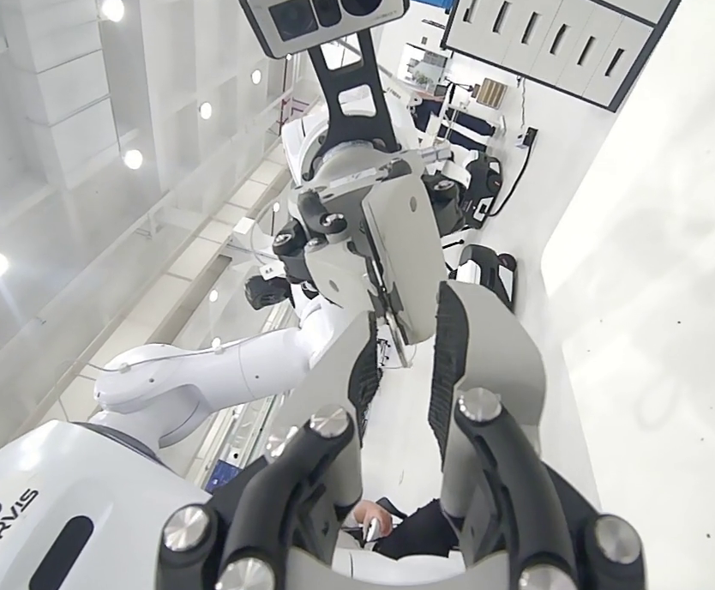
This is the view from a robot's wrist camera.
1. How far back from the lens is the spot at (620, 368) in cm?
32.3 cm.
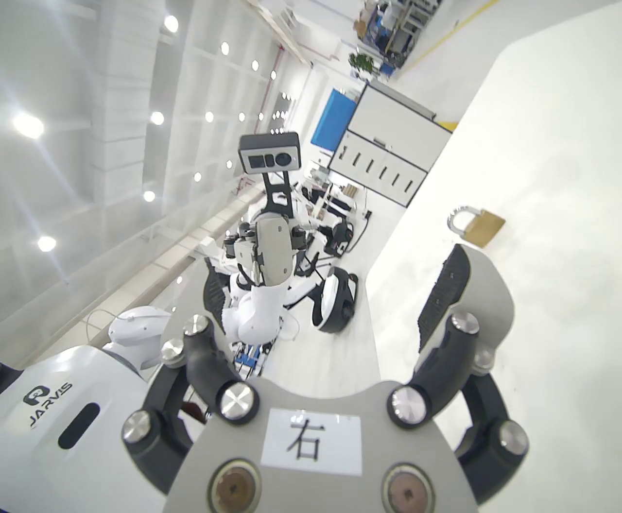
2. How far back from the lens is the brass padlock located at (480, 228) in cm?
28.0 cm.
